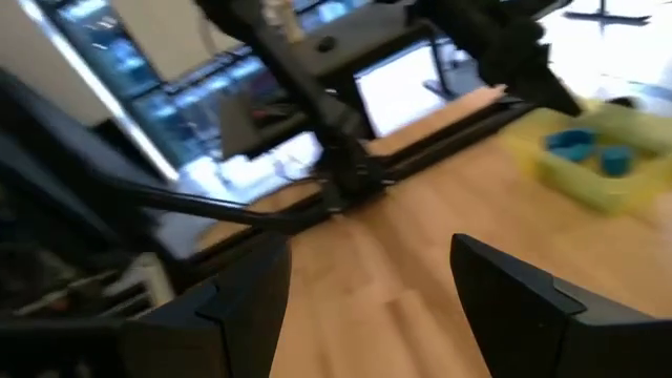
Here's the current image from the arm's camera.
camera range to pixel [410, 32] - 0.89 m
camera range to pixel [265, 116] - 0.96 m
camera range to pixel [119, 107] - 2.99 m
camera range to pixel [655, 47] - 2.16 m
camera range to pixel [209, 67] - 2.91 m
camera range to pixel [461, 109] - 0.74 m
